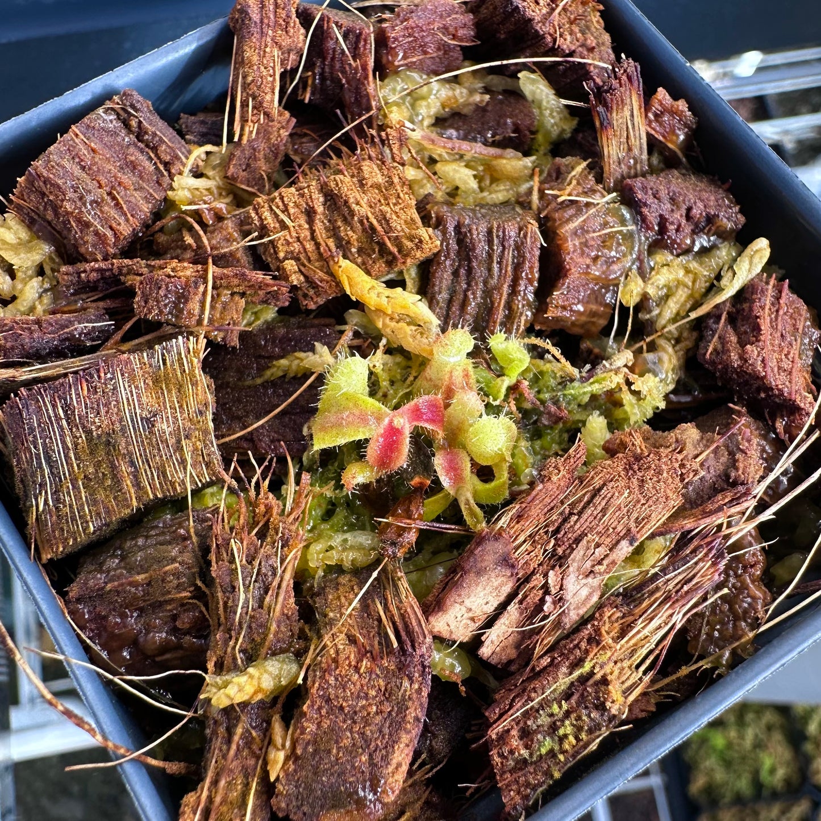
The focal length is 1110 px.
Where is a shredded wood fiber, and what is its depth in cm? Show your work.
Location: (342, 225)
Endpoints: (260, 248), (415, 204)
Size in the image = √((415 − 260)² + (248 − 204)²) = 161 px
Physical size ≈ 1.6 cm
Depth = focal length × physical size / size in the image = 1110 × 1.6 / 161 = 11.0 cm
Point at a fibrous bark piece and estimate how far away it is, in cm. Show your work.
Location: (591, 677)
Endpoints: (497, 780), (719, 537)
Size in the image = √((719 − 497)² + (780 − 537)²) = 329 px
Physical size ≈ 3.0 cm
Depth = focal length × physical size / size in the image = 1110 × 3.0 / 329 = 10.1 cm
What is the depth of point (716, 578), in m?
0.11
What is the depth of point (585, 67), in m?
0.12
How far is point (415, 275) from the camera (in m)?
0.11
